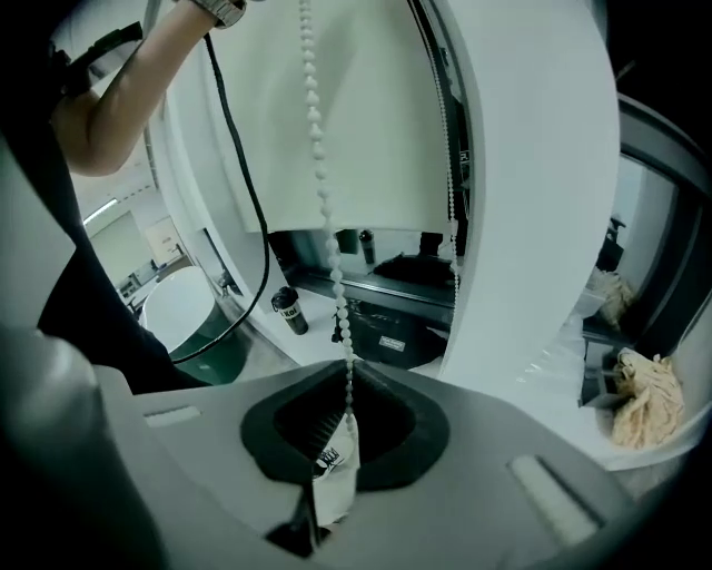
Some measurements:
Locate a dark cup with one point. Answer: <290, 312>
